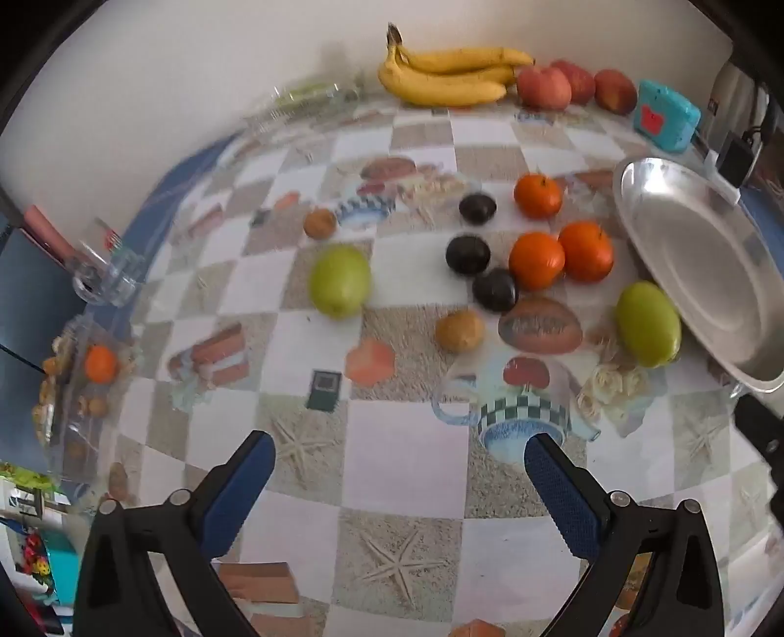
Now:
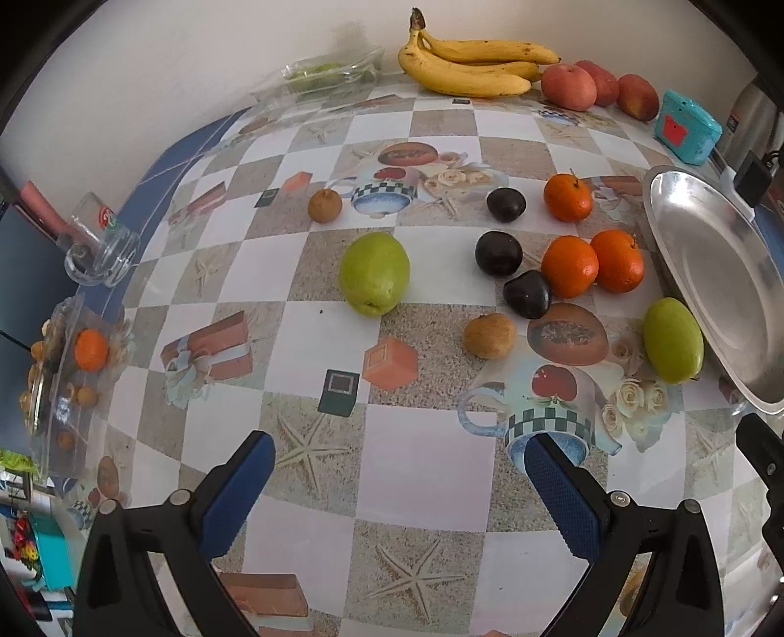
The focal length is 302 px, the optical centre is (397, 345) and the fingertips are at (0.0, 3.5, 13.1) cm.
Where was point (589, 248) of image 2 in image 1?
[555, 242]
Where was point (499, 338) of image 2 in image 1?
[466, 332]
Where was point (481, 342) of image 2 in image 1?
[449, 336]
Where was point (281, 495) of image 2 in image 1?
[275, 487]
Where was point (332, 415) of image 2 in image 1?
[318, 411]
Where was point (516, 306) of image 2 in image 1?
[485, 302]
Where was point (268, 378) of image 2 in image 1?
[262, 381]
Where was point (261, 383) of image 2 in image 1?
[256, 386]
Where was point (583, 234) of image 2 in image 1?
[555, 229]
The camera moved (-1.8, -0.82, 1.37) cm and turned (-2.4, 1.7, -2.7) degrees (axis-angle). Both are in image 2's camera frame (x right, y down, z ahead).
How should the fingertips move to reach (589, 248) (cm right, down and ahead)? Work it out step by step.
In image 1: (555, 242)
Lens distortion: too large to triangulate
Depth ≈ 13.8 cm
Right of the camera ≈ 10.8 cm
Down from the camera ≈ -5.4 cm
Offset = (right, down, depth) − fingertips = (10.8, -5.4, 13.8) − (0.0, 3.5, 13.1) = (10.8, -8.9, 0.7) cm
Between the fingers? no
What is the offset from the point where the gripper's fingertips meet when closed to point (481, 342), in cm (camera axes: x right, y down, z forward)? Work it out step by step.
In image 1: (449, 336)
Lens distortion: small
Corrected for the turn = (449, 336) rotated by (2.4, -1.7, 2.7) degrees = (441, 326)
Shift in x = 441 − 481 = -40 px
Pixels from centre = 441 − 397 = 44 px
Depth = (focal length × move right − pixels from centre × move ahead) ÷ shift = (302 × (-1.8) − 44 × 1.37) ÷ (-40) = (-543.6 − 60.28) ÷ (-40) = -603.88 ÷ (-40) = 15.1 cm
Right of the camera ≈ 4.4 cm
Down from the camera ≈ -0.1 cm
Offset = (right, down, depth) − fingertips = (4.4, -0.1, 15.1) − (0.0, 3.5, 13.1) = (4.4, -3.6, 2.0) cm
Between the fingers? no
